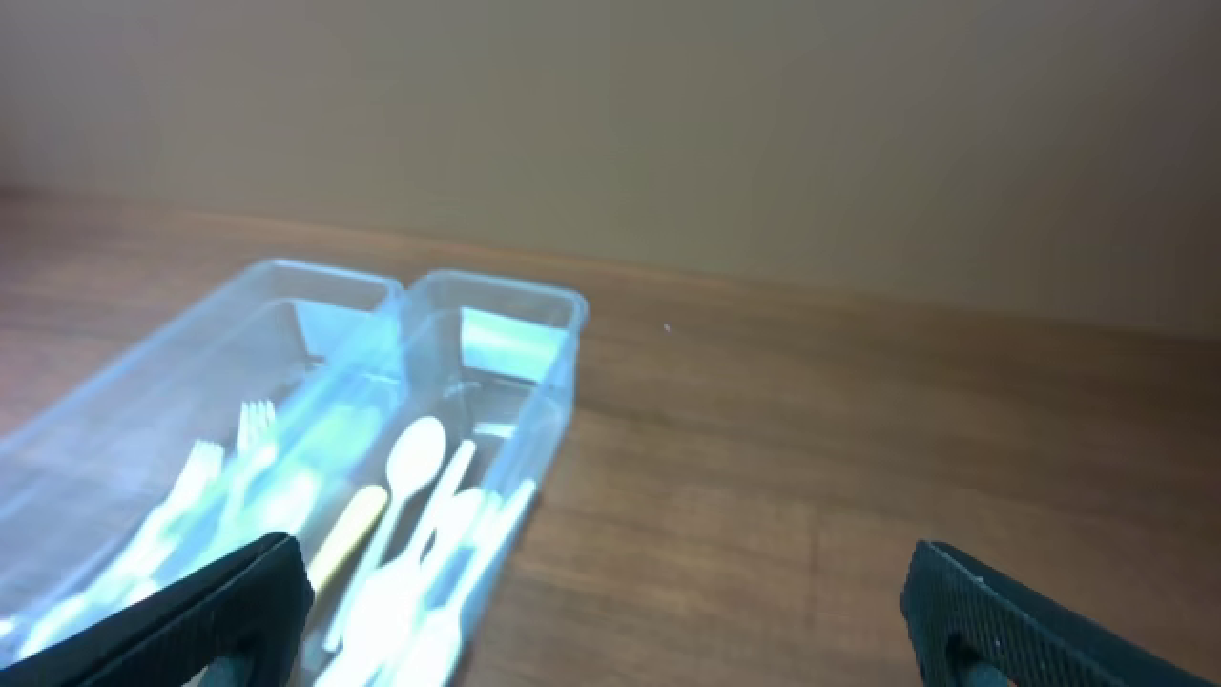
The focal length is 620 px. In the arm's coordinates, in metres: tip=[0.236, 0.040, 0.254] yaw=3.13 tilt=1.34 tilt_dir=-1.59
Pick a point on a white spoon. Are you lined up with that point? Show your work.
White spoon: at (416, 455)
Going straight down, the gripper lands: below the picture
Offset right in the picture ~ -0.128 m
Offset up in the picture ~ 0.246 m
Picture right, in the arm's axes = (cos(yaw), sin(yaw)) = (cos(3.13), sin(3.13)) = (-1.000, 0.012)
Picture up, in the arm's axes = (-sin(yaw), cos(yaw)) = (-0.012, -1.000)
Move = offset right * picture right + offset up * picture up = -0.128 * (-1.000, 0.012) + 0.246 * (-0.012, -1.000) = (0.125, -0.248) m
New position = tip + move = (0.236, 0.040) + (0.125, -0.248) = (0.361, -0.208) m
Length of the move = sqrt(0.125**2 + (-0.248)**2) = 0.278 m
Lined up (within 0.02 m)? 0.278 >= 0.02, so no
